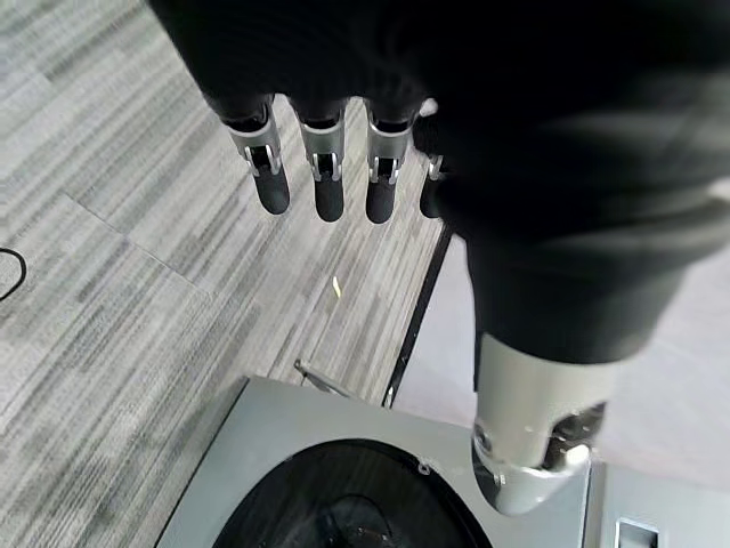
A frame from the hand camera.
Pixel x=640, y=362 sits 0.89 m from the camera.
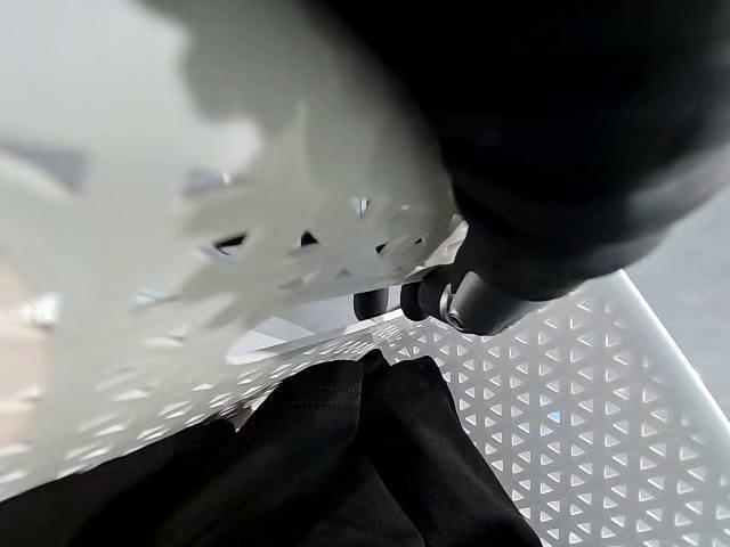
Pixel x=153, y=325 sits 0.06 m from the camera.
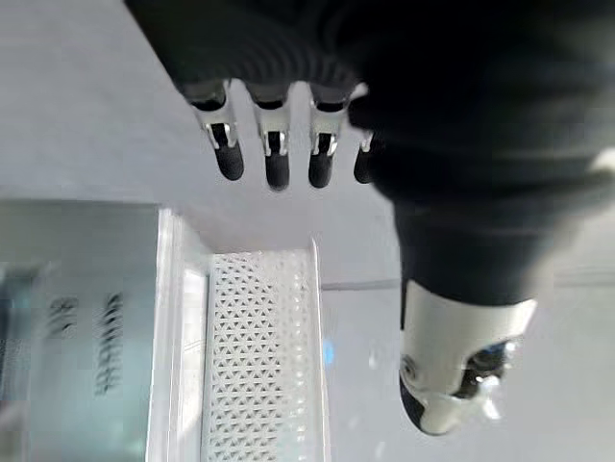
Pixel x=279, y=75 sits 0.07 m from the camera.
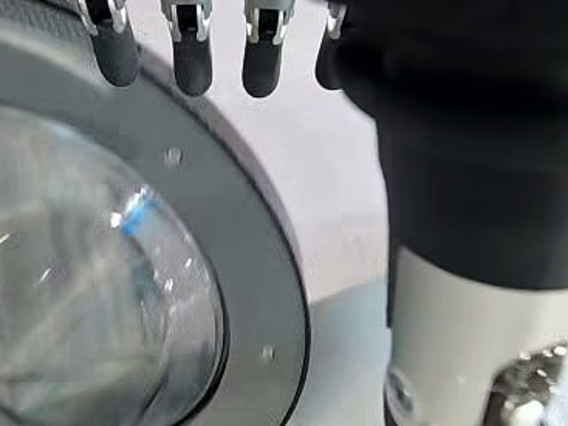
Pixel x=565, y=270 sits 0.07 m from the camera.
